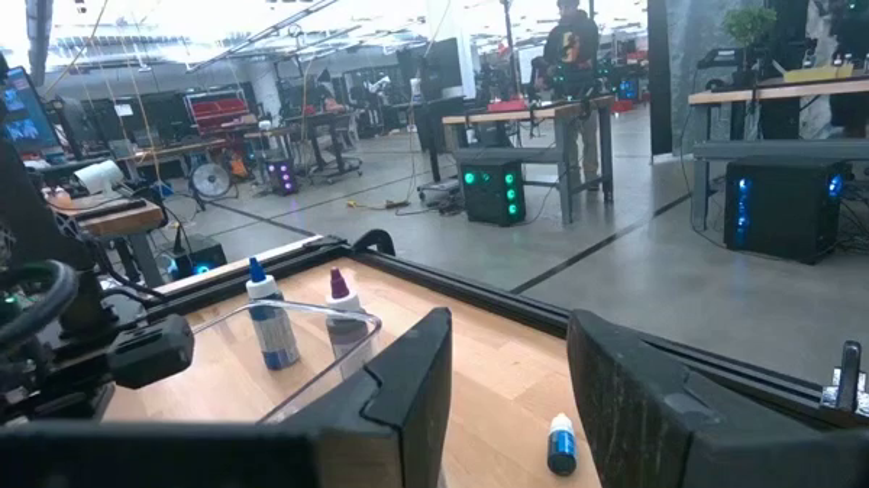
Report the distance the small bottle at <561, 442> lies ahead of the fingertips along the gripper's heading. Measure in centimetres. 15.0cm
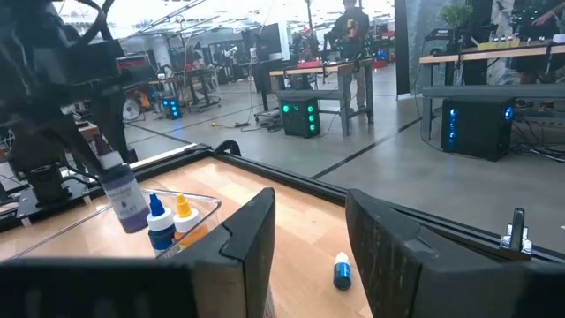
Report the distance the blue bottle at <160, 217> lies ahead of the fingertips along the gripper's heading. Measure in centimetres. 17.3cm
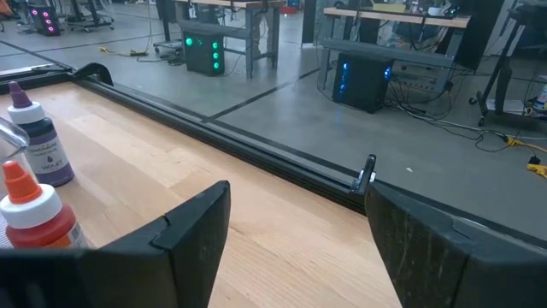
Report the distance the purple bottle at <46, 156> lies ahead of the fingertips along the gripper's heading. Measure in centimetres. 18.5cm
